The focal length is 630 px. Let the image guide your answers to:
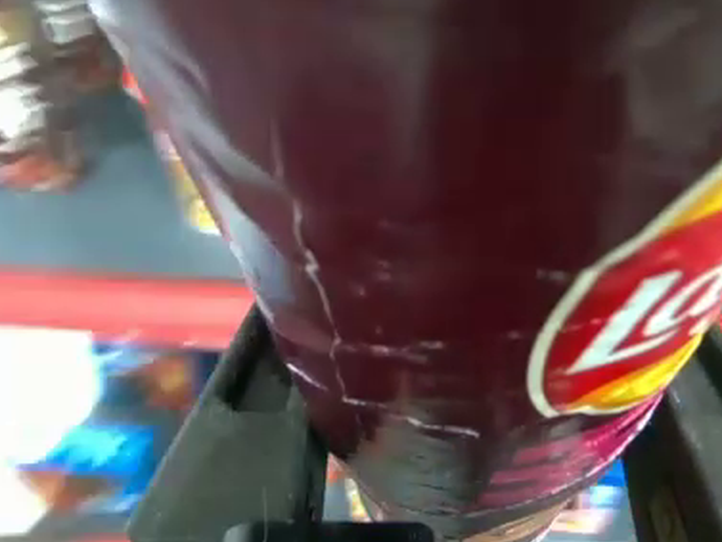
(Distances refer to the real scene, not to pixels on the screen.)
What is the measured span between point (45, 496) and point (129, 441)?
0.334 feet

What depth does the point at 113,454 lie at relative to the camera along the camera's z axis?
660 millimetres

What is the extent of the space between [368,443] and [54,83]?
40.1 cm

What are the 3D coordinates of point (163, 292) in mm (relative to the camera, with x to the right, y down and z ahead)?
(-117, 12, 392)

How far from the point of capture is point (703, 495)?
6.8 centimetres

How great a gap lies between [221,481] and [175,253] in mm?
349

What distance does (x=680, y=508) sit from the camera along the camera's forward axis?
0.074 m

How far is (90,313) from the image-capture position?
399 mm

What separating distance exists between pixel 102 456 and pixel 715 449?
0.677m

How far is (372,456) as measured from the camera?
76mm

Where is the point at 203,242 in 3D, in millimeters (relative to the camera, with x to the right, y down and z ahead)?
(-99, -19, 414)

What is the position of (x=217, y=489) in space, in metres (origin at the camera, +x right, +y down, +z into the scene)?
(-0.016, 0.024, 0.072)

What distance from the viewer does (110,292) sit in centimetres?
39.2

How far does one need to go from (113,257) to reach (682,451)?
37.9 cm

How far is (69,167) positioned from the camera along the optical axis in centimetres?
43.2

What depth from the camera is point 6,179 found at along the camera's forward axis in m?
0.429

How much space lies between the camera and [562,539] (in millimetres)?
701
